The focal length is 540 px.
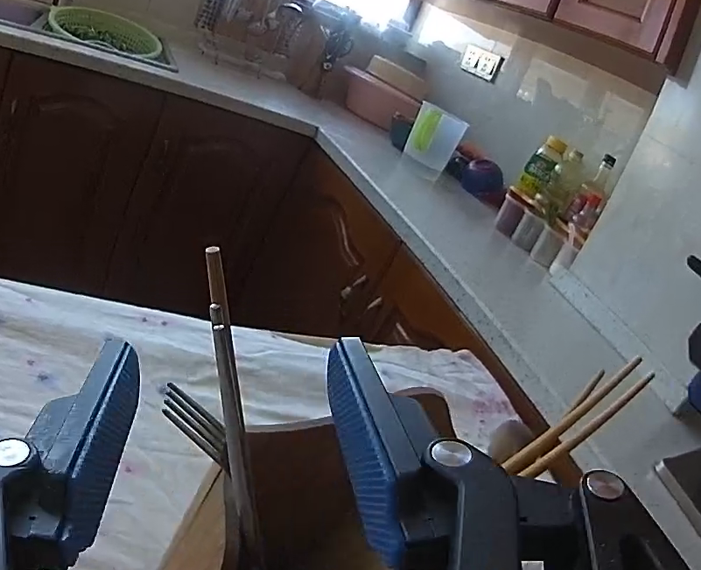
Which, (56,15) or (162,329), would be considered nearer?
(162,329)

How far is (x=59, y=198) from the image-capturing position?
42.98 inches

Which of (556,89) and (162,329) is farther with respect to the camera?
(556,89)

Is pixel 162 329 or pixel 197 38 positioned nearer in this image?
pixel 162 329

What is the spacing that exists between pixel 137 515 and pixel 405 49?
6.174ft

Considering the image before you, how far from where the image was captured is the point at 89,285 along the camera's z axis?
4.114ft

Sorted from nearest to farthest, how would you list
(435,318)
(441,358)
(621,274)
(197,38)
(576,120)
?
(441,358) < (435,318) < (621,274) < (576,120) < (197,38)

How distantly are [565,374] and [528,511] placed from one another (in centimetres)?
64.7

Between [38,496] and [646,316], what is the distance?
94.1 cm

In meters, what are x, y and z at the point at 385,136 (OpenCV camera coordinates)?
(0.108, -0.418, 1.504)

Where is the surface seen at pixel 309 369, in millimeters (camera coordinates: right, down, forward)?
(-37, 79, 508)

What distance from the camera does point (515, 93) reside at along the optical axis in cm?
145.1

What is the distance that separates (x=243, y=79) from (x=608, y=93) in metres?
0.966

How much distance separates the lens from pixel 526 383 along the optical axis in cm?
63.7

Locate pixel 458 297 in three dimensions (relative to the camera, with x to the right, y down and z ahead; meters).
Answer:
(0.156, 0.020, 0.771)

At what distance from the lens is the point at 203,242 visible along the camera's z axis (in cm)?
130.0

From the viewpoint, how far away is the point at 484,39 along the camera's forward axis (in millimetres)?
1592

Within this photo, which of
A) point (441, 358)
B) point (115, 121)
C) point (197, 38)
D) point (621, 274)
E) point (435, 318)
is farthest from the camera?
point (197, 38)

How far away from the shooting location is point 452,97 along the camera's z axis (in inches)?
66.47

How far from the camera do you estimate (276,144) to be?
1.220 metres

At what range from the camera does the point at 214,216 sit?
1.270m

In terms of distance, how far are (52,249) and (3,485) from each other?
128.2 centimetres

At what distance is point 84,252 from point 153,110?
0.400 metres
